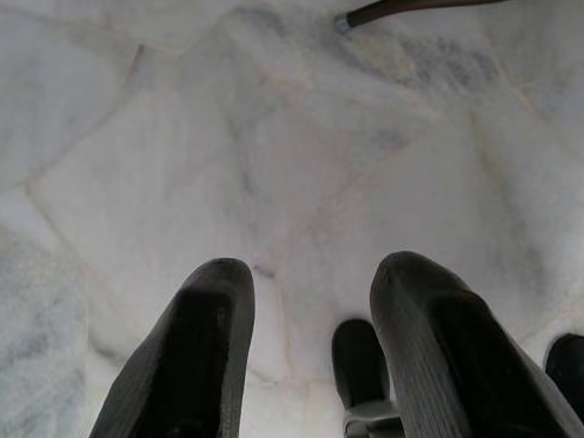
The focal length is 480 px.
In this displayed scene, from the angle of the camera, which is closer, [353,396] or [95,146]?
[353,396]

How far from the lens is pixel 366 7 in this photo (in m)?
0.682

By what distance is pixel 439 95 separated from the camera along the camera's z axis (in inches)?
27.51

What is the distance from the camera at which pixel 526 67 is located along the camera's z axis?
2.286ft

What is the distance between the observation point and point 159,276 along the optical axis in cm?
68.9

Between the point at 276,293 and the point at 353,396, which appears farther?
the point at 276,293

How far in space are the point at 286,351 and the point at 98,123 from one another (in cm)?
44.0

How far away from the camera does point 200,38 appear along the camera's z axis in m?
0.738

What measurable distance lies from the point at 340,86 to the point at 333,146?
3.52 inches

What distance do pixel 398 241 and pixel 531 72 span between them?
0.304m

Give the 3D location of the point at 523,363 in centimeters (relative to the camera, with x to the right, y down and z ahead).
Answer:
(3.1, 1.9, 6.4)

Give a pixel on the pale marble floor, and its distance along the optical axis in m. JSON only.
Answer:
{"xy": [194, 138], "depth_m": 0.713}

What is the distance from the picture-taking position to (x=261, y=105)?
2.341ft

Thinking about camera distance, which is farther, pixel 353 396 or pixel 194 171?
pixel 194 171

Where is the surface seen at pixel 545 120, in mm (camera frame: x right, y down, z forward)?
(351, -136, 685)

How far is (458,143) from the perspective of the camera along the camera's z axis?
0.688 metres

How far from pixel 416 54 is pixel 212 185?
13.69 inches

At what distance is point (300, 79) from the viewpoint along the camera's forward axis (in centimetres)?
71.5
